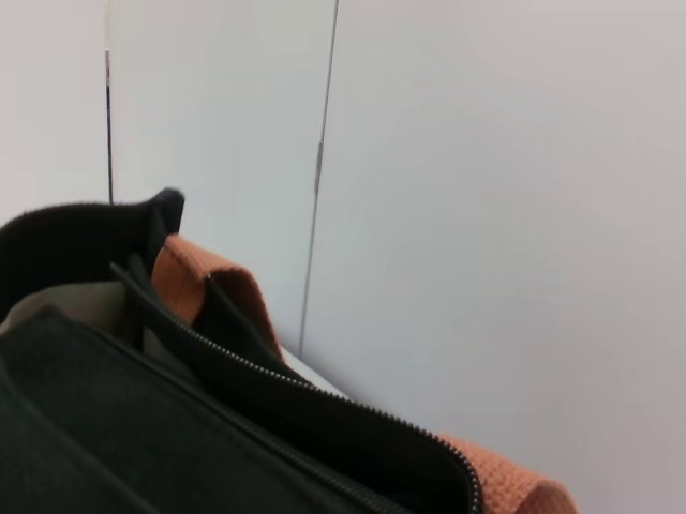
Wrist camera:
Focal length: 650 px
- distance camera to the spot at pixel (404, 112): 492 millimeters
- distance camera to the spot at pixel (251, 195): 654 millimeters
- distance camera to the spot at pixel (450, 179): 473 millimeters
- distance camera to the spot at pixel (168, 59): 714 millimeters
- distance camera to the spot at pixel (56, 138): 793 millimeters
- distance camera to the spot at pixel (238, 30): 622 millimeters
